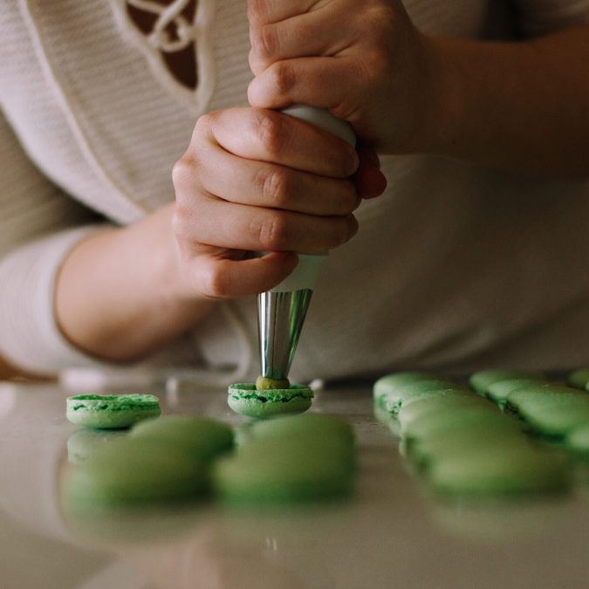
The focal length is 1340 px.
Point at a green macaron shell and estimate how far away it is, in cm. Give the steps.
Position in the image: (500, 472)
Edge pixels: (427, 475), (570, 469)
Apparent span = sqrt((570 - 427)**2 + (475 - 469)**2) = 143 px
True span ~ 4.4 cm
Depth = focal length * true span / apparent span = 1340 * 4.4 / 143 = 41.2 cm
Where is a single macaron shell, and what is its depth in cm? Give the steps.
Position in the image: (133, 475)
Edge pixels: (62, 482), (205, 470)
Apparent span = sqrt((205 - 62)**2 + (482 - 470)**2) = 144 px
True span ~ 4.4 cm
Depth = focal length * true span / apparent span = 1340 * 4.4 / 144 = 40.9 cm
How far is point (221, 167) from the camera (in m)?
0.548
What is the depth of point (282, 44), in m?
0.529
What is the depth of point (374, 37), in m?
0.536
